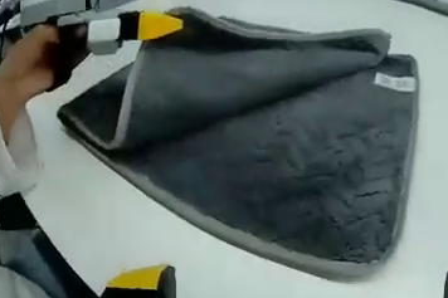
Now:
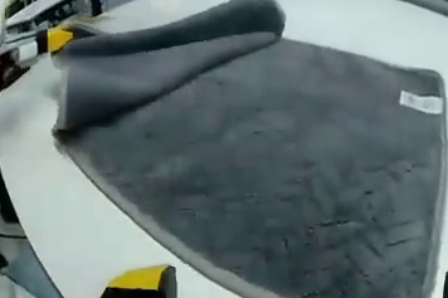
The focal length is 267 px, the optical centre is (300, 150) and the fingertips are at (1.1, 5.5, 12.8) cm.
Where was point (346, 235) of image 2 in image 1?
[318, 187]
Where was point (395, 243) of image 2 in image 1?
[364, 194]
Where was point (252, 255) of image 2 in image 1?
[234, 205]
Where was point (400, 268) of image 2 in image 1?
[370, 216]
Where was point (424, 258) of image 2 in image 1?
[393, 209]
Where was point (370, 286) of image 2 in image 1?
[340, 230]
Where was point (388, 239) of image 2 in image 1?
[357, 191]
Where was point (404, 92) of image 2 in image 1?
[379, 73]
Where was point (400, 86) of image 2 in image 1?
[376, 68]
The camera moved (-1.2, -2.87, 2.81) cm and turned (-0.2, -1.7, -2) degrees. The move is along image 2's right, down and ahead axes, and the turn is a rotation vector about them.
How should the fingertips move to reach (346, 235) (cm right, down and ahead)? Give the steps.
Same point in image 1: (318, 187)
Lens distortion: too large to triangulate
Estimated depth ≈ 16.7 cm
Right of the camera ≈ 3.1 cm
Down from the camera ≈ 5.6 cm
Offset = (right, down, depth) − fingertips = (3.1, 5.6, 16.7) − (1.1, 5.5, 12.8) = (2.0, 0.1, 3.9) cm
Would closing now pinch that exact spot? no
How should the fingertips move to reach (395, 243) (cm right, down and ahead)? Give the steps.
Same point in image 1: (364, 194)
Lens distortion: too large to triangulate
Estimated depth ≈ 16.6 cm
Right of the camera ≈ 6.5 cm
Down from the camera ≈ 6.4 cm
Offset = (right, down, depth) − fingertips = (6.5, 6.4, 16.6) − (1.1, 5.5, 12.8) = (5.4, 0.9, 3.8) cm
Would closing now pinch that exact spot? no
